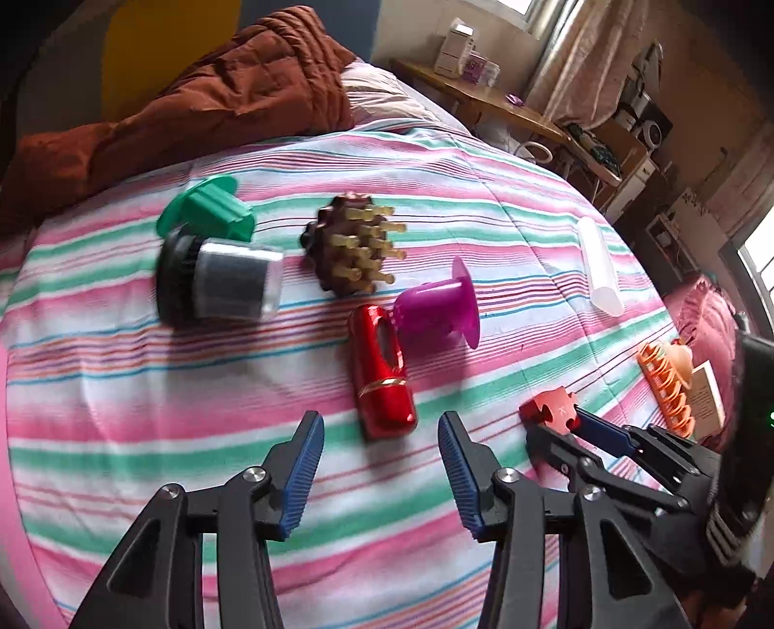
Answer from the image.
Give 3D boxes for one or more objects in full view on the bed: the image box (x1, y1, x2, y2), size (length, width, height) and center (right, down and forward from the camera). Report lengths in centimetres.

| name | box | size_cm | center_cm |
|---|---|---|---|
| red glossy bottle | [348, 305, 417, 439] | [6.8, 2.4, 2.1] | [-0.6, 3.0, 15.0] |
| brown spiky ball | [300, 193, 406, 297] | [5.5, 4.3, 5.2] | [-2.0, -3.5, 17.1] |

